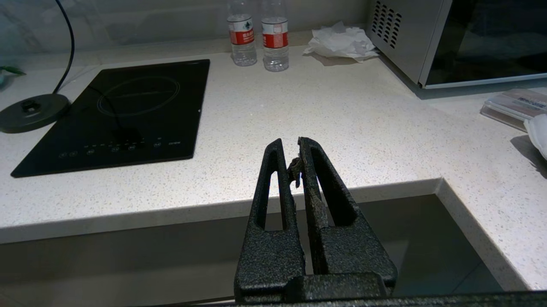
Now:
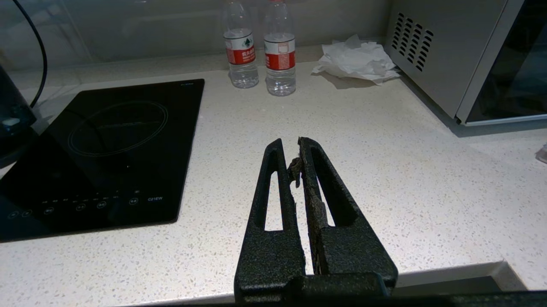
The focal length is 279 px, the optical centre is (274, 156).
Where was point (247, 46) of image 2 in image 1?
[247, 28]
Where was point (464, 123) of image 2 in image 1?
[424, 87]
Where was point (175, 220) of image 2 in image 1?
[191, 157]
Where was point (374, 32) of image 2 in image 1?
[357, 19]
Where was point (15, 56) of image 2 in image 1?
[45, 40]
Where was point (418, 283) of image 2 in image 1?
[379, 198]
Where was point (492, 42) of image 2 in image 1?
[440, 18]
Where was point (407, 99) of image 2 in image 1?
[383, 73]
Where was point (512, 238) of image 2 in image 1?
[450, 163]
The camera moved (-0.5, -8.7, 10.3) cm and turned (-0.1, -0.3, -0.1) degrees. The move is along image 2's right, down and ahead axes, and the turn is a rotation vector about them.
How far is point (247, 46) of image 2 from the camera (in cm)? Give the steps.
Match in image 1: (247, 28)
Lens distortion: small
Without the rotation = (247, 28) rotated by (0.1, 0.3, 0.1) degrees = (249, 27)
Parallax in y = 27 − 46 = -19 px
Pixels from centre = 27 − 156 = -129 px
Depth = (focal length × move down − pixels from centre × move ahead) ÷ parallax = (279 × (-8.7) − (-129) × 10.3) ÷ (-19) = (-2427.3 − (-1328.7)) ÷ (-19) = -1098.6 ÷ (-19) = 57.8 cm
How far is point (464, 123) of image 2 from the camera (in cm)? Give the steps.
Match in image 1: (424, 87)
Lens distortion: small
Without the rotation = (424, 87) rotated by (0.1, 0.3, 0.1) degrees = (426, 87)
Parallax in x = 426 − 464 = -38 px
Pixels from centre = 426 − 274 = 152 px
Depth = (focal length × move right − pixels from centre × move ahead) ÷ parallax = (279 × (-0.5) − 152 × 10.3) ÷ (-38) = (-139.5 − 1565.6) ÷ (-38) = -1705.1 ÷ (-38) = 44.9 cm
